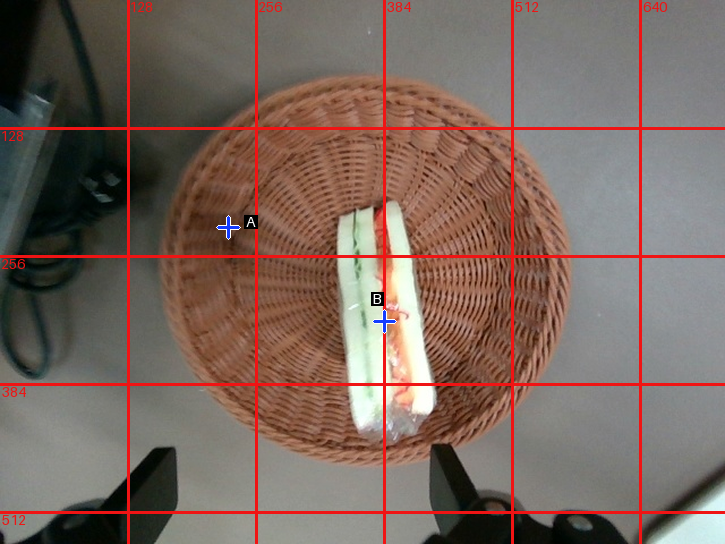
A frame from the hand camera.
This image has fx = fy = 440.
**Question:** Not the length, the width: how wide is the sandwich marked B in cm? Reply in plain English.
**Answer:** Roughly 5.1 cm.

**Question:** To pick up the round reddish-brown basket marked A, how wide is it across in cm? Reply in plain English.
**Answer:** Something like 28.5 cm.

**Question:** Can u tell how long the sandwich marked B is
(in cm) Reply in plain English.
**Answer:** About 15.5 cm.

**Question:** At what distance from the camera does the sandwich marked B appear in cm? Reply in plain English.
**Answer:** Estimated at 27.5 cm.

